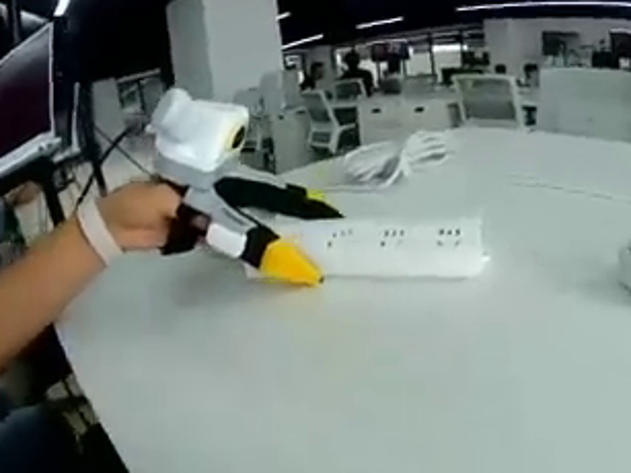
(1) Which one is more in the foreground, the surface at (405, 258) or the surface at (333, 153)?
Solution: The surface at (405, 258)
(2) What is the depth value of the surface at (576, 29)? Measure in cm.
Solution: 419 centimetres
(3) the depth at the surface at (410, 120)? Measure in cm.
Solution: 299 centimetres
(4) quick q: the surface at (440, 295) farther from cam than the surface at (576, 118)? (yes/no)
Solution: No
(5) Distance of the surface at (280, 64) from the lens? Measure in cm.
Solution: 482 centimetres
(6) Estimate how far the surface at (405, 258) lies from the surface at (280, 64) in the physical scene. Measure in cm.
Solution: 496 centimetres
